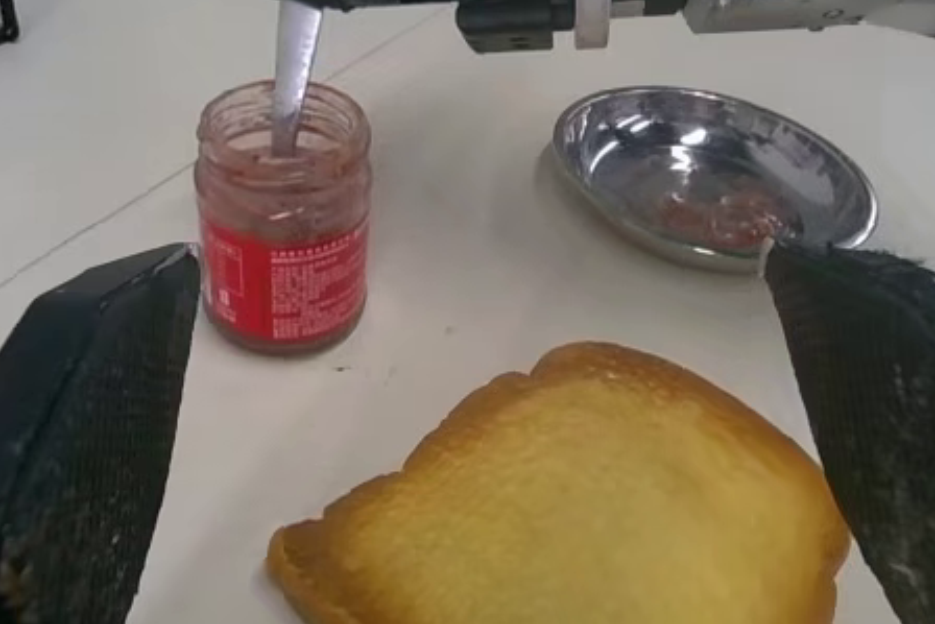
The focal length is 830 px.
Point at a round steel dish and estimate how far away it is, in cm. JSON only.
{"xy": [716, 170], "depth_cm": 38.5}
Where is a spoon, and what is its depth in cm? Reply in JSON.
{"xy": [293, 76], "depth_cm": 26.4}
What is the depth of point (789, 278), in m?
0.10
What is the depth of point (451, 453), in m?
0.22
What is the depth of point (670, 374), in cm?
25.7
